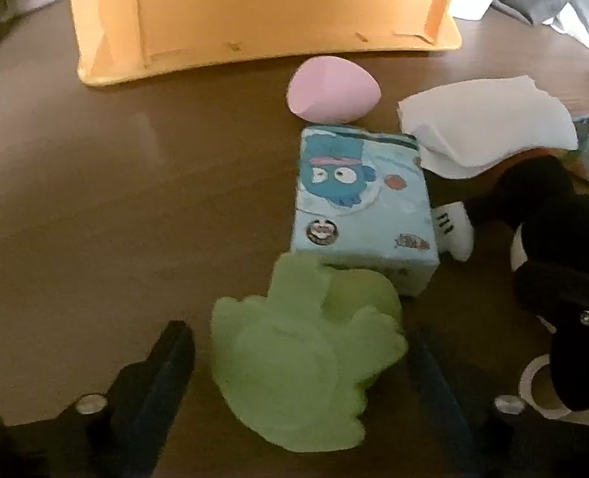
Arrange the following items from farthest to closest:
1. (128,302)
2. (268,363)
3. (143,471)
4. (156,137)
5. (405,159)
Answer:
(156,137), (405,159), (128,302), (268,363), (143,471)

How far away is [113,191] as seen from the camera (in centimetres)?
16.8

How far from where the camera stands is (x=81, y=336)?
126 mm

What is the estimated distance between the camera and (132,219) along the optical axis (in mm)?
160

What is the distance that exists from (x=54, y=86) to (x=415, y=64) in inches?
10.39

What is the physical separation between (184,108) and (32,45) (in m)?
0.20

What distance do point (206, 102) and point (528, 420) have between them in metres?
0.21

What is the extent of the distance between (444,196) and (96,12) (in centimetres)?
22.1

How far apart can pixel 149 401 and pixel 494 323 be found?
0.439ft

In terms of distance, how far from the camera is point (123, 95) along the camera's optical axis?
0.21m

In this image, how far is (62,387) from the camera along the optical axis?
11.4 centimetres

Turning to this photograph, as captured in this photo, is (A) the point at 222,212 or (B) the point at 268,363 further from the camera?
(A) the point at 222,212

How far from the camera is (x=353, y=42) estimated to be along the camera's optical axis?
25.0cm

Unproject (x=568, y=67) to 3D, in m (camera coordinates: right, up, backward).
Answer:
(0.330, 0.204, -0.358)

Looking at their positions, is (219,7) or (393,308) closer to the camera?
(393,308)

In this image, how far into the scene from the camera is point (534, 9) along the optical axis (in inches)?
16.14

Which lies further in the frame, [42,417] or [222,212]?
[222,212]

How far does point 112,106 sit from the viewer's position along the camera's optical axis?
0.21 m

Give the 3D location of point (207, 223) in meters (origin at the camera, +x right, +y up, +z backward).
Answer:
(-0.036, 0.006, -0.163)

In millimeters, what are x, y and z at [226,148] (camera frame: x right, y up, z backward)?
(-34, 45, -192)

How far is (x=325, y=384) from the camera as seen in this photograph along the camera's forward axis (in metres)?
0.10

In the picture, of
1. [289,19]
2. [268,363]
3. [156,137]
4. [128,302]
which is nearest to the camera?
[268,363]

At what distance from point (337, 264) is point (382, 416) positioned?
54 mm
